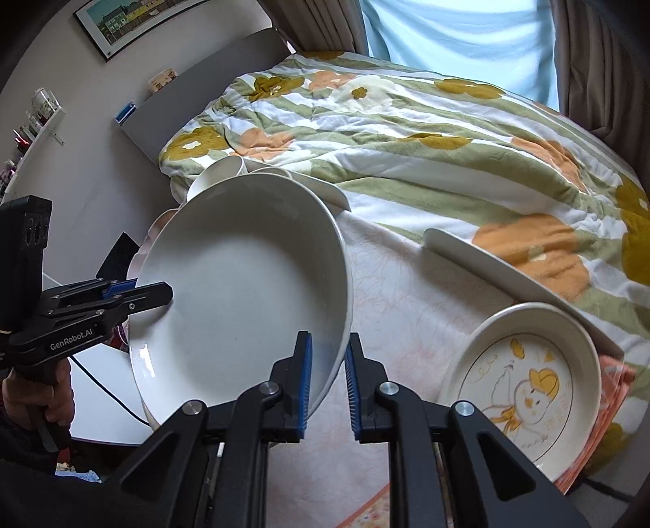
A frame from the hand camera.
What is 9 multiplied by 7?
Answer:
Sixty-three
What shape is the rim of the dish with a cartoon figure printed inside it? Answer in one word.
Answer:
Round
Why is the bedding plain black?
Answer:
The bedding isn't plain black; it has orange and yellow flowers on green and white stripes.
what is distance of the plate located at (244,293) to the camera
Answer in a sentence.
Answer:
I'd estimate 161 mm.
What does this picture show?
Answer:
Black gripper jaws and a hand-held gripper are near pale dishes on a light pink cloth, with a bed and a curtained window behind.
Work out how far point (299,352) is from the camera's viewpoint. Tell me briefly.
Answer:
Roughly 100 mm.
